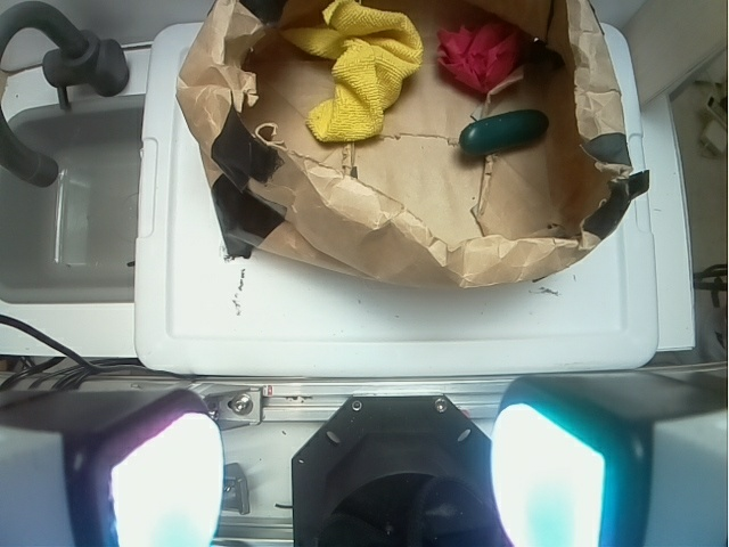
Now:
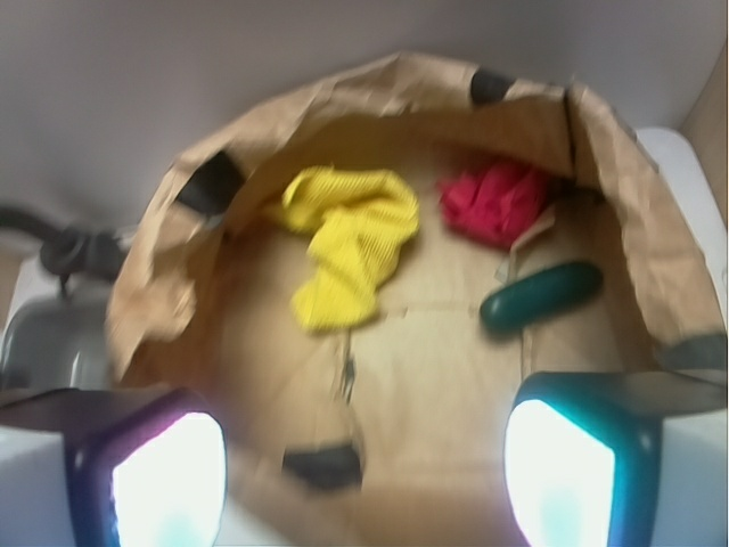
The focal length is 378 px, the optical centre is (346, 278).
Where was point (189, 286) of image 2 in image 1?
[251, 76]
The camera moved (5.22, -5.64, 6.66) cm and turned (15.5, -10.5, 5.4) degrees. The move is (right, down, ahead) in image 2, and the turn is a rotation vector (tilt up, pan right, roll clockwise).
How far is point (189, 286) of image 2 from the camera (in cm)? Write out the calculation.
Same point in image 1: (251, 76)
Lens distortion: small
Corrected for the turn = (251, 76) rotated by (-15.5, 10.5, -5.4) degrees = (316, 203)
Disparity in x = 316 - 189 = 127 px
Pixels from centre = 316 - 346 = -30 px
Depth = (focal length · move right - pixels from centre · move ahead) / disparity = (378 · 5.22 - (-30) · 6.66) / 127 = (1973.16 - (-199.8)) / 127 = 2172.96 / 127 = 17.1 cm
